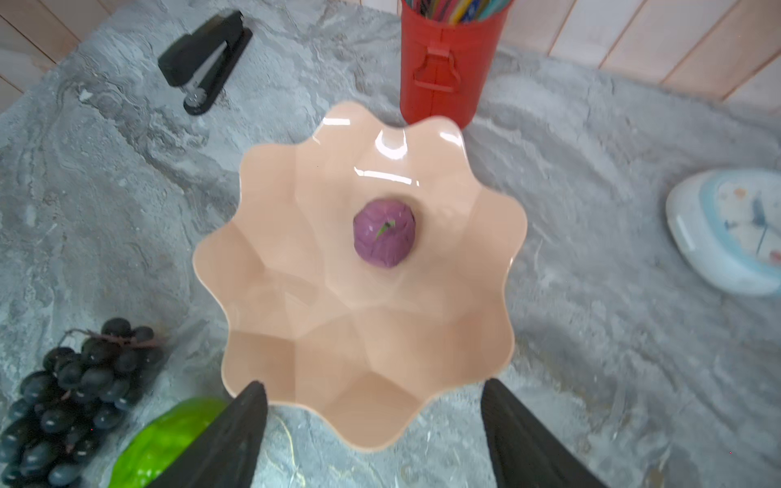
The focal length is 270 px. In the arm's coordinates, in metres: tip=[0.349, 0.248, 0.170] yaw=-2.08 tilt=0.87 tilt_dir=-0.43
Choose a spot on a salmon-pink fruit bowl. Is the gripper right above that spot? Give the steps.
Salmon-pink fruit bowl: pixel (356, 338)
Spot straight below the gripper: (384, 378)
Error right in the picture ~ -0.025 m
Error up in the picture ~ 0.028 m
Picture right, in the arm's axes = (cos(yaw), sin(yaw)) = (cos(-2.08), sin(-2.08)) = (-0.487, -0.873)
Picture up, in the arm's axes = (-sin(yaw), cos(yaw)) = (0.873, -0.487)
Move = error right * picture right + error up * picture up = -0.025 * (-0.487, -0.873) + 0.028 * (0.873, -0.487) = (0.037, 0.008) m
New position = tip + move = (0.349, 0.248) + (0.037, 0.008) = (0.386, 0.256) m
Length of the move = sqrt(0.037**2 + 0.008**2) = 0.038 m
Lined up (within 0.02 m)? 0.038 >= 0.02, so no
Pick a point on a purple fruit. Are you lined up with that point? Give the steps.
Purple fruit: pixel (383, 224)
Spot straight below the gripper: (384, 378)
Error right in the picture ~ 0.003 m
Error up in the picture ~ 0.106 m
Picture right, in the arm's axes = (cos(yaw), sin(yaw)) = (cos(-2.08), sin(-2.08)) = (-0.487, -0.873)
Picture up, in the arm's axes = (-sin(yaw), cos(yaw)) = (0.873, -0.487)
Move = error right * picture right + error up * picture up = 0.003 * (-0.487, -0.873) + 0.106 * (0.873, -0.487) = (0.091, -0.054) m
New position = tip + move = (0.349, 0.248) + (0.091, -0.054) = (0.440, 0.194) m
Length of the move = sqrt(0.091**2 + (-0.054)**2) = 0.106 m
Lined up (within 0.02 m)? 0.106 >= 0.02, so no
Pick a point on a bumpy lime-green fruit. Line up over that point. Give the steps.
Bumpy lime-green fruit: pixel (158, 444)
Spot straight below the gripper: (384, 378)
Error right in the picture ~ -0.147 m
Error up in the picture ~ -0.035 m
Picture right, in the arm's axes = (cos(yaw), sin(yaw)) = (cos(-2.08), sin(-2.08)) = (-0.487, -0.873)
Picture up, in the arm's axes = (-sin(yaw), cos(yaw)) = (0.873, -0.487)
Move = error right * picture right + error up * picture up = -0.147 * (-0.487, -0.873) + (-0.035) * (0.873, -0.487) = (0.041, 0.145) m
New position = tip + move = (0.349, 0.248) + (0.041, 0.145) = (0.390, 0.393) m
Length of the move = sqrt(0.041**2 + 0.145**2) = 0.151 m
Lined up before moving (within 0.02 m)? 0.151 >= 0.02, so no
